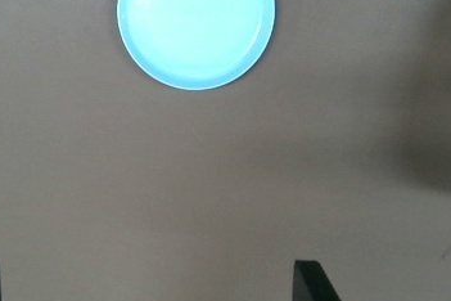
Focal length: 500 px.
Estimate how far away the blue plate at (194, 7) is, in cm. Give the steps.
Actual size ~ 18.5 cm
Opposite edges: (117, 10), (274, 10)
Size in pixels = 274 - 117 = 157 px
Depth = focal length * actual size / size in pixels = 500 * 18.5 / 157 = 58.9 cm
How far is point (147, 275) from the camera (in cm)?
66.7
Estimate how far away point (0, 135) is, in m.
0.64
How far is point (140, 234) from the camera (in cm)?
65.7
